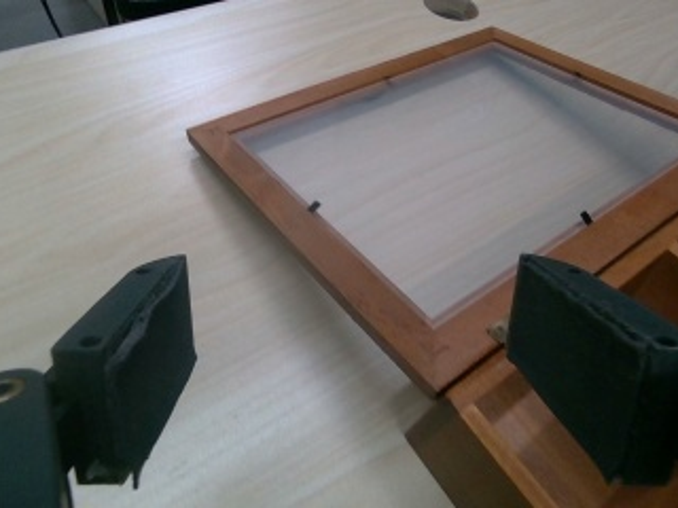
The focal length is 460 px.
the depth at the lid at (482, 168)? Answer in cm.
~29.2cm
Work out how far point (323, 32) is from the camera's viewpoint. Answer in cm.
~35.6cm
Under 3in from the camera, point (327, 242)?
nope
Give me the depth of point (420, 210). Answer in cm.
~26.4cm
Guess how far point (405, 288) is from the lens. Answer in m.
~0.232m
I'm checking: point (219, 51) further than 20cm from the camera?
yep
